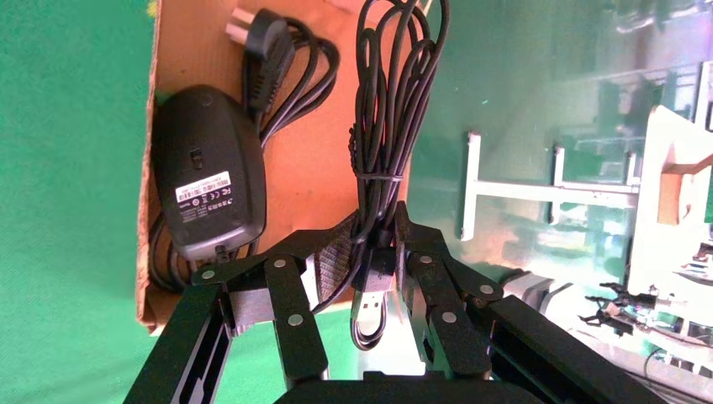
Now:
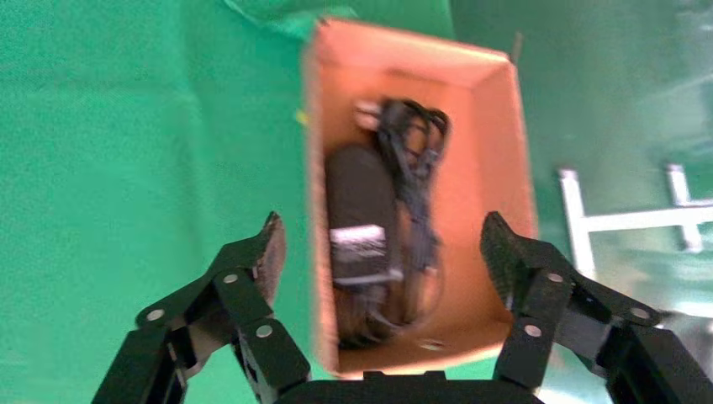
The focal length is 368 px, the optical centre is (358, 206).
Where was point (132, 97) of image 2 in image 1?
out of view
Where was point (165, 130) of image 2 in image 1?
out of view
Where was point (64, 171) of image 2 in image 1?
out of view
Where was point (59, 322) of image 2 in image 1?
out of view
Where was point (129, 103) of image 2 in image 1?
out of view
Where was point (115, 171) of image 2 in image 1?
out of view
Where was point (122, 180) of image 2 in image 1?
out of view
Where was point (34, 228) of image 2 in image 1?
out of view
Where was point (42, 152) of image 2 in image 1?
out of view
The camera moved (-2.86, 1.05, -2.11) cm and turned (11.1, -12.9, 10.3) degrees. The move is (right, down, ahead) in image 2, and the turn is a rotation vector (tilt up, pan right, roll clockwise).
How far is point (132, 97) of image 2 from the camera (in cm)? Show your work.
In image 1: out of view, so can't triangulate
Depth by eye ≈ 24.1 cm
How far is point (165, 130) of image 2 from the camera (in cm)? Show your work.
In image 1: out of view, so can't triangulate
Depth by eye ≈ 24.6 cm
